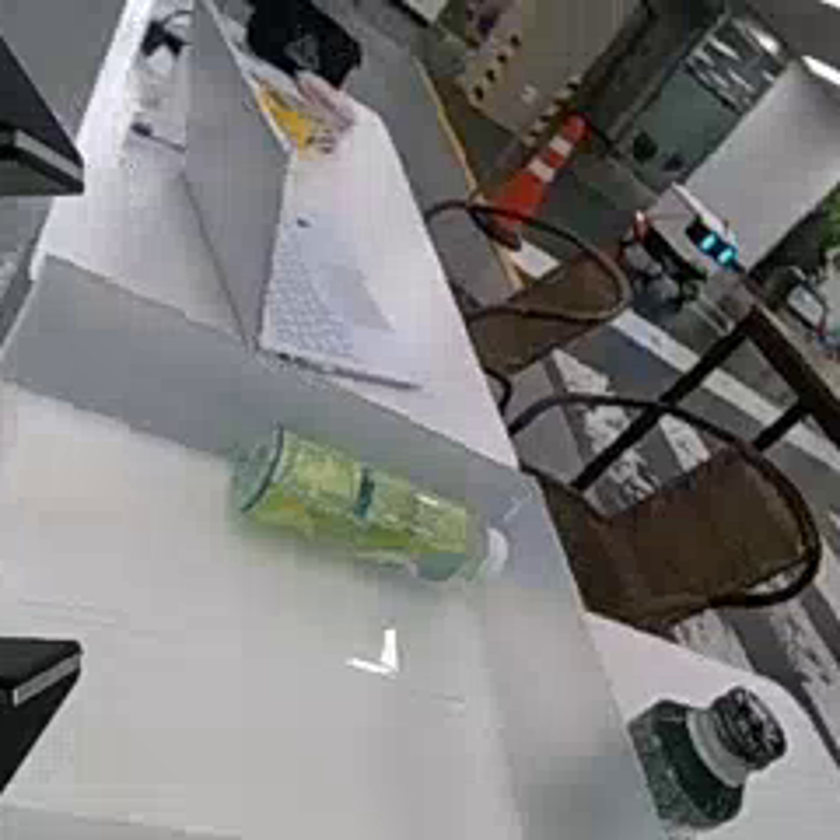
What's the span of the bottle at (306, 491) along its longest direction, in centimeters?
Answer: I'd say 18.3 centimeters.
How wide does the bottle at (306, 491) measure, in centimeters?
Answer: roughly 5.5 centimeters
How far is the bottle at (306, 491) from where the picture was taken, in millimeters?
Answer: Looks like 420 millimeters.
